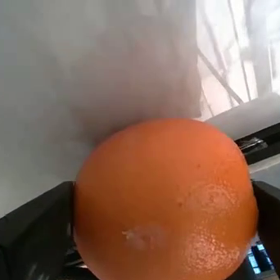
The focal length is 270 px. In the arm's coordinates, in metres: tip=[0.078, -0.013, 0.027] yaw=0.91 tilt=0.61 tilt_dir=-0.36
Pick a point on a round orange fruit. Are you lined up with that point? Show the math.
Round orange fruit: at (165, 204)
Going straight down, the gripper lands at: (142, 131)
Offset right in the picture ≈ -0.004 m
Offset up in the picture ≈ 0.023 m (as if seen from straight overhead; perspective puts the point's pixel below the landing spot)
Picture right, in the arm's axes = (cos(yaw), sin(yaw)) = (cos(0.91), sin(0.91)) = (0.614, 0.790)
Picture up, in the arm's axes = (-sin(yaw), cos(yaw)) = (-0.790, 0.614)
Move = offset right × picture right + offset up × picture up = -0.004 × (0.614, 0.790) + 0.023 × (-0.790, 0.614) = (-0.021, 0.011) m
Goal = tip + move = (0.078, -0.013) + (-0.021, 0.011) = (0.057, -0.002) m
Length of the move = √((-0.021)² + 0.011²) = 0.024 m
Lined up (within 0.02 m)? 0.024 ≥ 0.02, so no
